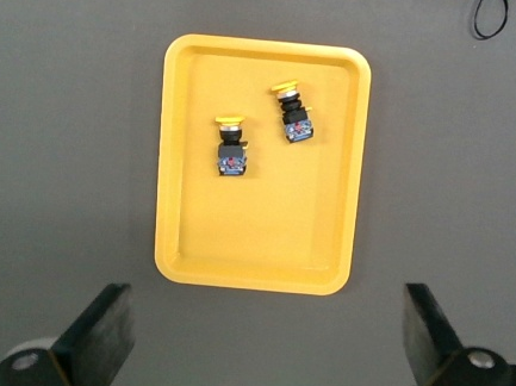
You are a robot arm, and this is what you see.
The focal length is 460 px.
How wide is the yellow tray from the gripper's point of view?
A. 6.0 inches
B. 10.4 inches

B. 10.4 inches

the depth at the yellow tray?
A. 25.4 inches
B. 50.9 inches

A. 25.4 inches

